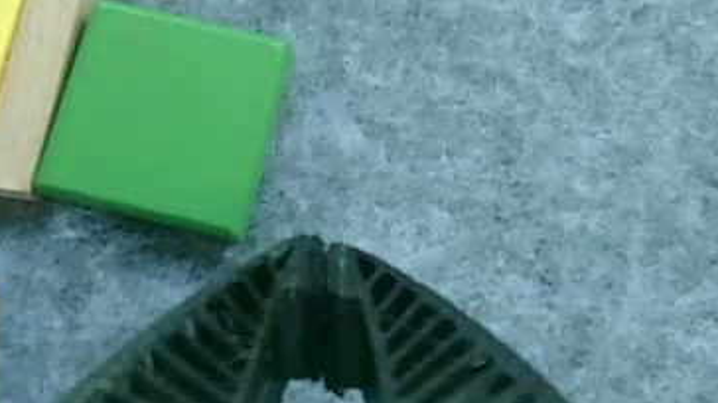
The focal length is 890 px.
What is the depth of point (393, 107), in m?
0.163
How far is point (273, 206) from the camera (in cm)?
15.6
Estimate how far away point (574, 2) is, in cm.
17.1
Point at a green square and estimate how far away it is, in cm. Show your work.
Pixel: (166, 115)
Edge pixels: (62, 93), (271, 143)
Size in pixels = √((271 − 62)² + (143 − 93)²) = 215 px
Physical size ≈ 3.6 cm
Distance from the camera = focal length × physical size ÷ size in pixels = 890 × 3.6 ÷ 215 = 14.9 cm
